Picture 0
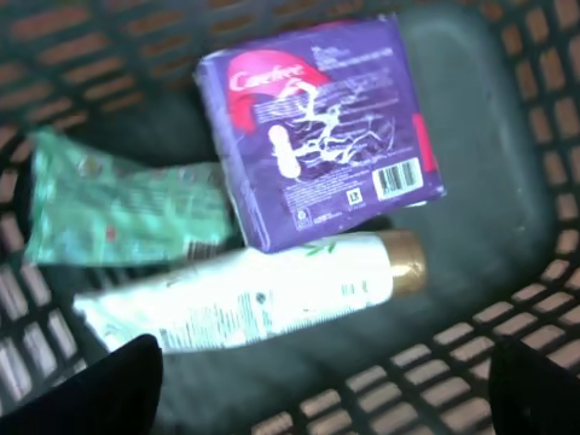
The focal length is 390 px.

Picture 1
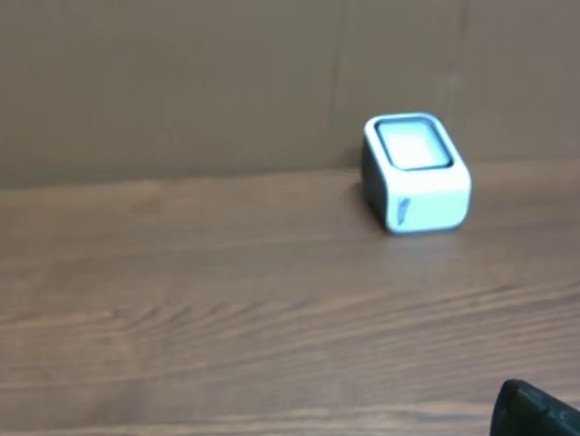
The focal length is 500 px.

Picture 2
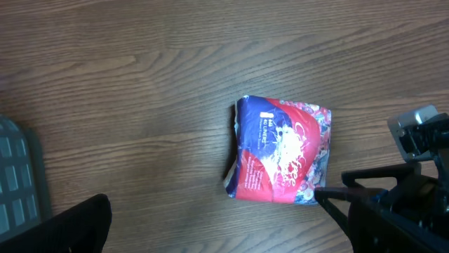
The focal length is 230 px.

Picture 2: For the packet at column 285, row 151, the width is 12.0 cm.
